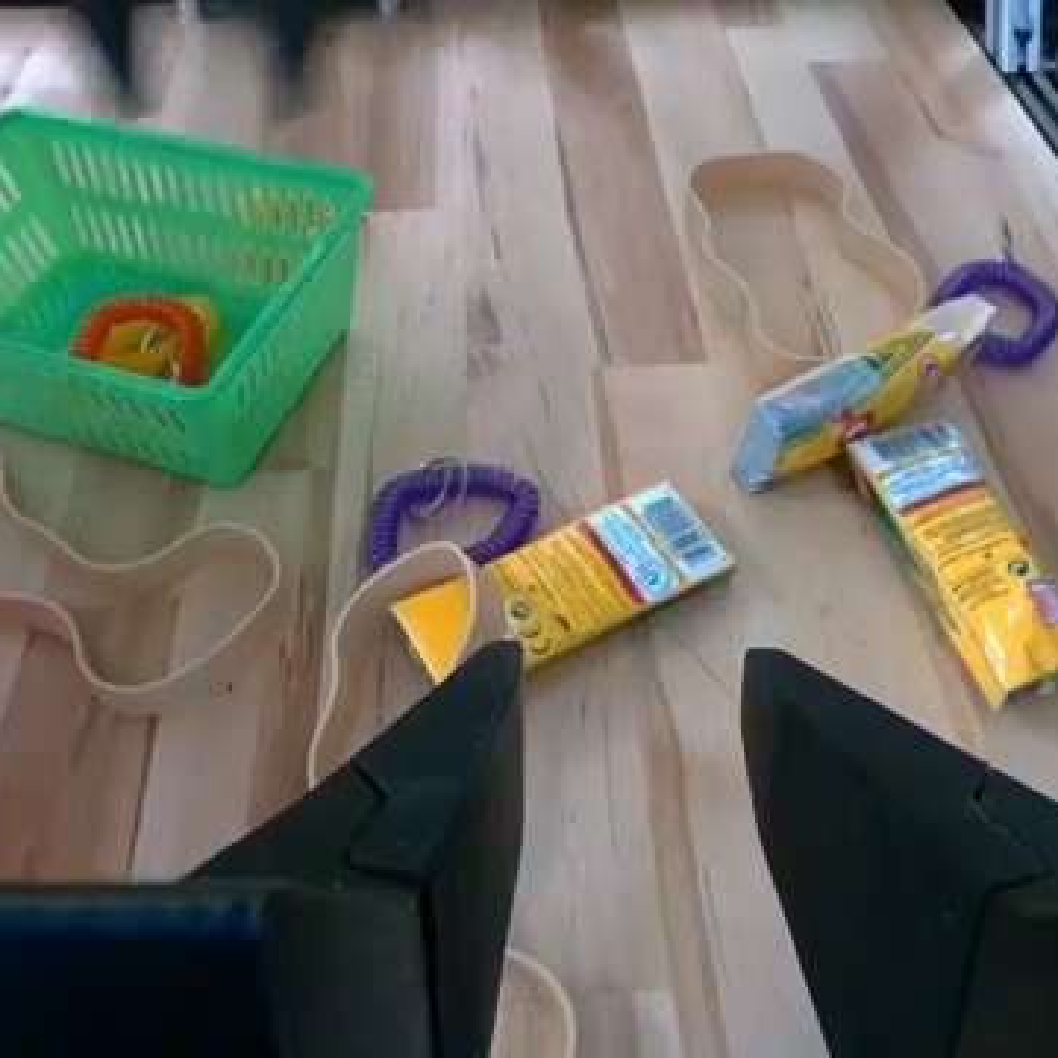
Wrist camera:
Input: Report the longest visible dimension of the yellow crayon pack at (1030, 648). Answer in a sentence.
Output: I'd guess 0.09 m.
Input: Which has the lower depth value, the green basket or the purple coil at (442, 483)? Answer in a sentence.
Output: The nearer one is the purple coil.
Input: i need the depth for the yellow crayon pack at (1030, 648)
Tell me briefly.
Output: 0.25 m.
